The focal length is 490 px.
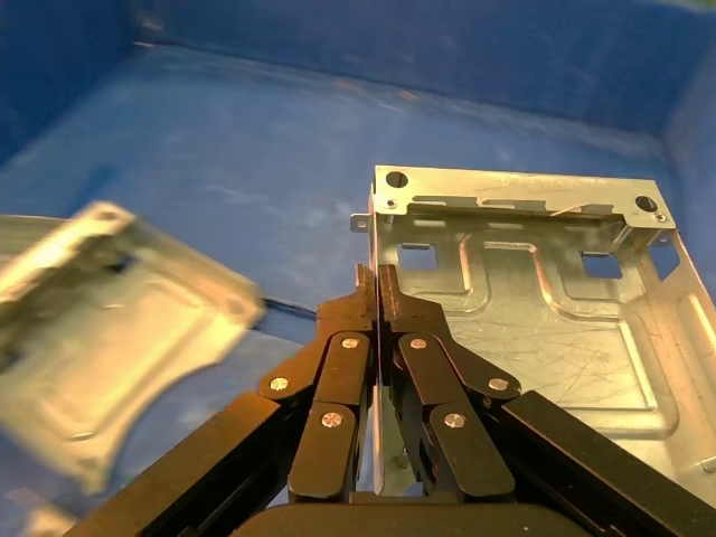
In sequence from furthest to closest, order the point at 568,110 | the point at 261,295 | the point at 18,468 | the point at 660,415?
the point at 568,110 → the point at 261,295 → the point at 18,468 → the point at 660,415

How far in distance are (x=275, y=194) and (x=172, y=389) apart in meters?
0.143

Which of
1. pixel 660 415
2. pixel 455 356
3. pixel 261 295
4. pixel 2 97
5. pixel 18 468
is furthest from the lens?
pixel 2 97

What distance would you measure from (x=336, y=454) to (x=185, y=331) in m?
0.190

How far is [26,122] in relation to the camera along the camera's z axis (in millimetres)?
334

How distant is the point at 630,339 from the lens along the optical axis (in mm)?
174

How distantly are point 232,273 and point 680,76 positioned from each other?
32.7 cm

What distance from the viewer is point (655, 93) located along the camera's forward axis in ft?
1.148

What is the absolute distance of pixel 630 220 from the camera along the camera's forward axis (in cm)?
18.2

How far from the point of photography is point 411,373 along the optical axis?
0.337 feet

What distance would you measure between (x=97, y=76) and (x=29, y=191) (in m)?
0.126

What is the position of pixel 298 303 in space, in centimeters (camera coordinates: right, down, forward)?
(-3.3, 1.9, 26.4)

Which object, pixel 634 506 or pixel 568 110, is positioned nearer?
pixel 634 506

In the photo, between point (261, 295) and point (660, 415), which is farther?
point (261, 295)

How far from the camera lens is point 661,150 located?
36.0cm

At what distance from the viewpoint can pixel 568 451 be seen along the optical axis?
0.268 feet

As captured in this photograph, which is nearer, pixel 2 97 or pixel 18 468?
pixel 18 468

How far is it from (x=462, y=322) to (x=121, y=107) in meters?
0.330

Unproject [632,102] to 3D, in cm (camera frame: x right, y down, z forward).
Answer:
(19.9, -12.0, 35.9)

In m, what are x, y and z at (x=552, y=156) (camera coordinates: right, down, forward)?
(0.138, -0.080, 0.350)

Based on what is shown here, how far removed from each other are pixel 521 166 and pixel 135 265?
0.260 meters

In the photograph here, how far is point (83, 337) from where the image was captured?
0.245 m

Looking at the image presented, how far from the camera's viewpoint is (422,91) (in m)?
0.395
